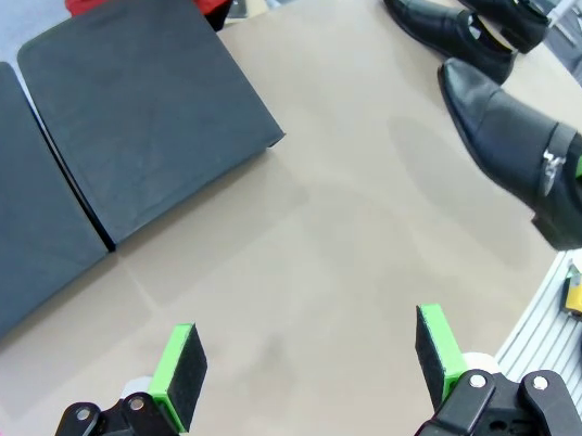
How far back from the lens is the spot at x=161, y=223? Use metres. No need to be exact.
Its depth is about 0.43 m.
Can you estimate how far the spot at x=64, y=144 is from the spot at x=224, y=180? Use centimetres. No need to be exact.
Somewhere around 19 cm.
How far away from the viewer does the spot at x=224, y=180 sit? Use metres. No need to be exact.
0.46 m, roughly.
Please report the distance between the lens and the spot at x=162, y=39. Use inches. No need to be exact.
The depth is 15 in.
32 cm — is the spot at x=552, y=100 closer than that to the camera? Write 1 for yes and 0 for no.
0
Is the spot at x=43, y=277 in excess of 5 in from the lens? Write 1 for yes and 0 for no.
1
